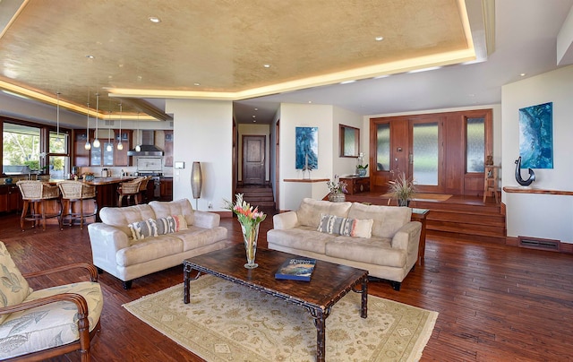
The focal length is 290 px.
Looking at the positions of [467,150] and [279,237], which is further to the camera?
[467,150]

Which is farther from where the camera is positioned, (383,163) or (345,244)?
(383,163)

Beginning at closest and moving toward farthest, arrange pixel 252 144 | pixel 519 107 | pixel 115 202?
pixel 519 107 → pixel 115 202 → pixel 252 144

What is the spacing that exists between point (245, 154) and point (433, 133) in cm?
699

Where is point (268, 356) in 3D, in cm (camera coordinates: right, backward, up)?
(-13, -210, -125)

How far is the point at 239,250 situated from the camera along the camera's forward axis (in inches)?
130

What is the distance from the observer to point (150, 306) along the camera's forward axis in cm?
283

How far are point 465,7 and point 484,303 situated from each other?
10.1ft

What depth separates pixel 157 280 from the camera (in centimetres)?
350

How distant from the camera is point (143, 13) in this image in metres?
3.39

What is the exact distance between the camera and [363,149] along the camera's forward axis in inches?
384

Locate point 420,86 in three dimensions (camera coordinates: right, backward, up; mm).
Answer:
(2724, -5992, 1922)

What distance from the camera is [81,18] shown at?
350 cm

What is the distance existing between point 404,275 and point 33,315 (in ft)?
10.5

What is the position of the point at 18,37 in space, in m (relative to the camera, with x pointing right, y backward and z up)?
(-3.65, -4.01, 1.96)

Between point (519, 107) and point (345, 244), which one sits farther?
point (519, 107)

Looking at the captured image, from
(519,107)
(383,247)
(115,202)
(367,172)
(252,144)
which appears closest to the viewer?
(383,247)

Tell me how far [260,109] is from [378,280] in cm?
644

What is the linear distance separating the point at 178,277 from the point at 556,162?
6.15 metres

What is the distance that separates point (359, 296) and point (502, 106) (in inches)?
211

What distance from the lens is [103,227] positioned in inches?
136

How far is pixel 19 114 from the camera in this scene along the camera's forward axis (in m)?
7.58

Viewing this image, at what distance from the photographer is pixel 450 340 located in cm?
230
